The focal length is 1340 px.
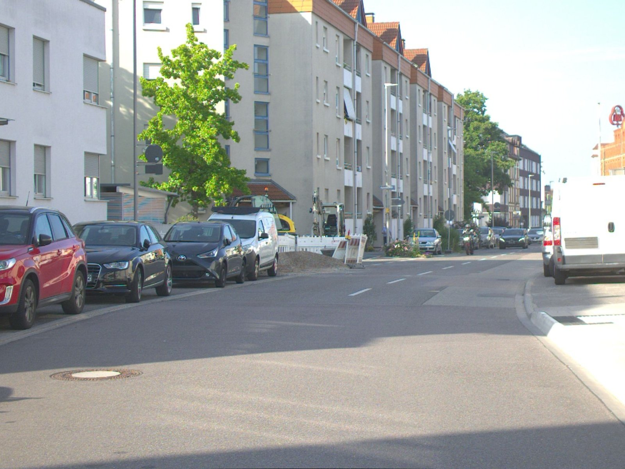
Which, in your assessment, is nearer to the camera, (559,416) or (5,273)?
(559,416)

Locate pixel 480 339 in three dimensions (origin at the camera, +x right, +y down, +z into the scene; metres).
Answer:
(2.03, 1.26, 16.23)

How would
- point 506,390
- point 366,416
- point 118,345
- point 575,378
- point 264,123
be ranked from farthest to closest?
point 264,123 > point 118,345 > point 575,378 > point 506,390 > point 366,416

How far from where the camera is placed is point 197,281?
28960 millimetres

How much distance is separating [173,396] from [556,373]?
3931mm

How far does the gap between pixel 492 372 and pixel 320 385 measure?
76.5 inches

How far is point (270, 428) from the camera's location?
30.5 feet

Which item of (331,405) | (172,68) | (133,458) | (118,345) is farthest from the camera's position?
(172,68)

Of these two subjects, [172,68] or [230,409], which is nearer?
[230,409]

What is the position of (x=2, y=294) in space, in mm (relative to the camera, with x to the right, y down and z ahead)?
(-3905, 743, 16861)

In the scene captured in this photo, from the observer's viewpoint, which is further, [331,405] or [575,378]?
[575,378]

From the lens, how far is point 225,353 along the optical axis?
14.2m

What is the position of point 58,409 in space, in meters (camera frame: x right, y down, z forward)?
(-1.95, 1.33, 10.27)

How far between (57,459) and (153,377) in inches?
159

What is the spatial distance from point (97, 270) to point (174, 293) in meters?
5.42

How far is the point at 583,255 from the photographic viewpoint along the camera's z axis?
93.0 ft

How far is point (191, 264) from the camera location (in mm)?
28914

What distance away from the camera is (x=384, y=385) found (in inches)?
462

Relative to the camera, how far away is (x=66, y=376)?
12546mm

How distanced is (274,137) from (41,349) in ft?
172

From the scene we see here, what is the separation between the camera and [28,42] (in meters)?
32.9

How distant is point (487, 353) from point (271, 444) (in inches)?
244

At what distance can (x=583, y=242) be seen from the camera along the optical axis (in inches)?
1121
